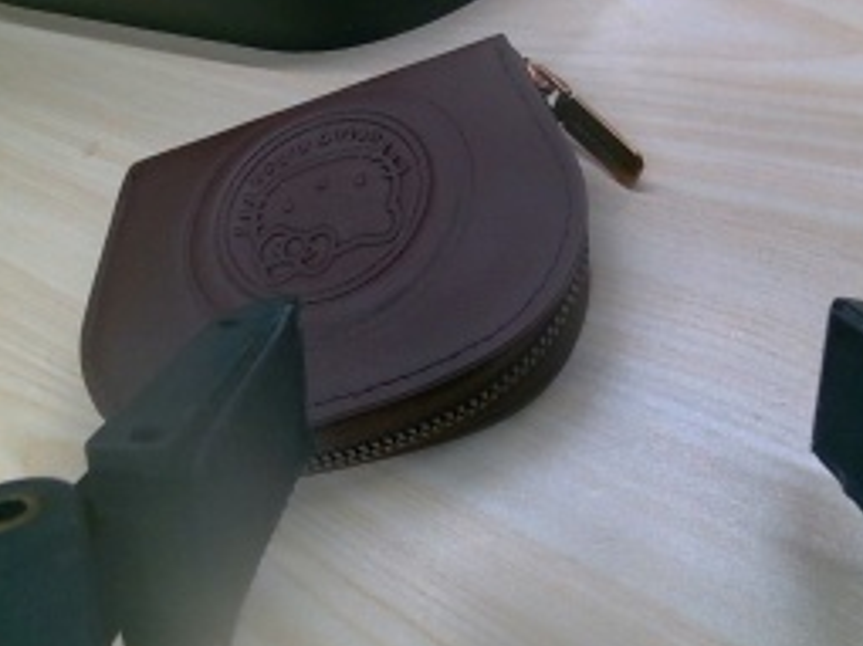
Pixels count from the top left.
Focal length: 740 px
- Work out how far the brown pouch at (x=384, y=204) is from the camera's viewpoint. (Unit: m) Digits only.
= 0.150
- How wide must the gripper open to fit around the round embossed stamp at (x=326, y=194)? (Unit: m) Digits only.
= 0.048
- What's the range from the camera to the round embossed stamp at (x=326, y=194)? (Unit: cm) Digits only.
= 15.5
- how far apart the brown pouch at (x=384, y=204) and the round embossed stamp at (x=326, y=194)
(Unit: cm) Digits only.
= 1.4
